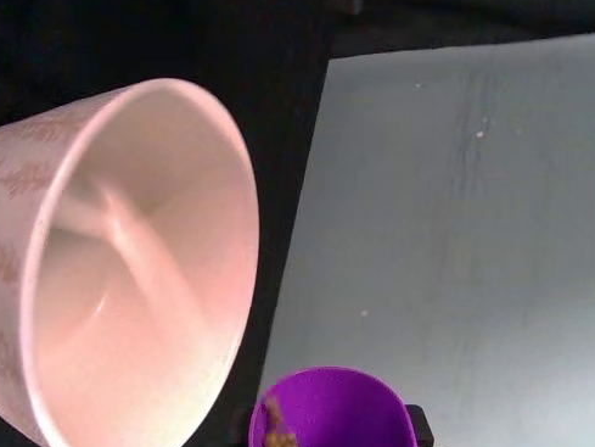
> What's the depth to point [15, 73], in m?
0.191 meters from the camera.
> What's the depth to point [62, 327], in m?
0.209 meters from the camera.
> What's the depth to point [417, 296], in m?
0.732 meters from the camera.
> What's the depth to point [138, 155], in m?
0.202 meters from the camera.
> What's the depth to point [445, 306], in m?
0.717 meters from the camera.
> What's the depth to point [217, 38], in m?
0.335 meters from the camera.
